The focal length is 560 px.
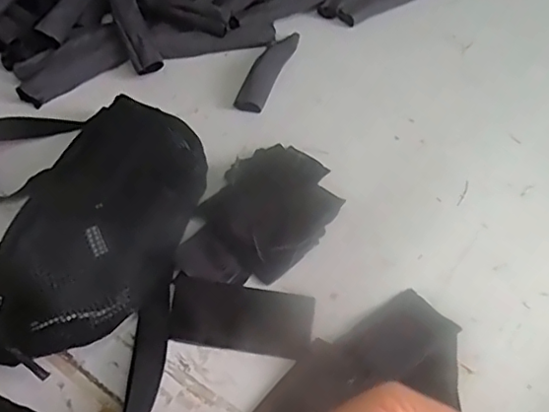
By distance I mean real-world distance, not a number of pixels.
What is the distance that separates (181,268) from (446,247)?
23.4 cm

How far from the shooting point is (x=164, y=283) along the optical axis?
472 mm

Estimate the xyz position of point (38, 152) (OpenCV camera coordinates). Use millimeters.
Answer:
(-246, -56, 590)

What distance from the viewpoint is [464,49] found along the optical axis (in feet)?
2.233

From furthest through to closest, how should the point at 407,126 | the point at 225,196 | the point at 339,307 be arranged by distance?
the point at 407,126 → the point at 225,196 → the point at 339,307

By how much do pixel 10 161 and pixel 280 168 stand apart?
0.275 meters

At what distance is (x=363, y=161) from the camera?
571mm

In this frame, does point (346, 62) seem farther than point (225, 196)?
Yes

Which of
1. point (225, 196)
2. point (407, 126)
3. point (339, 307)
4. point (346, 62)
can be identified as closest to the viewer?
point (339, 307)

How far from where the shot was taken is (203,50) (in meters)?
0.696

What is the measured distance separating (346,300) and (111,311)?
0.188 metres

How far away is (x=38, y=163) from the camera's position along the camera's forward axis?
58.4cm

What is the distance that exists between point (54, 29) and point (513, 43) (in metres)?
0.555

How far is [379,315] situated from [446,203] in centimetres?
14.0

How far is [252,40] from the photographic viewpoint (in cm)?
69.1

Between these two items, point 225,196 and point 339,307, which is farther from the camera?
point 225,196

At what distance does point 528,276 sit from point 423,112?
0.708ft

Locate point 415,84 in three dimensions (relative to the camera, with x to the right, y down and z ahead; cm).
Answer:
(16.0, -13.8, 63.9)

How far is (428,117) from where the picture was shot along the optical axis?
606 millimetres

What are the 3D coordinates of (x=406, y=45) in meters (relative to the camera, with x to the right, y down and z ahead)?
(0.161, -0.195, 0.686)

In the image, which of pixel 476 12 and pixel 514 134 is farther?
pixel 476 12

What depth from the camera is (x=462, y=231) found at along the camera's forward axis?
1.675 feet

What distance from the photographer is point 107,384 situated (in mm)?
440
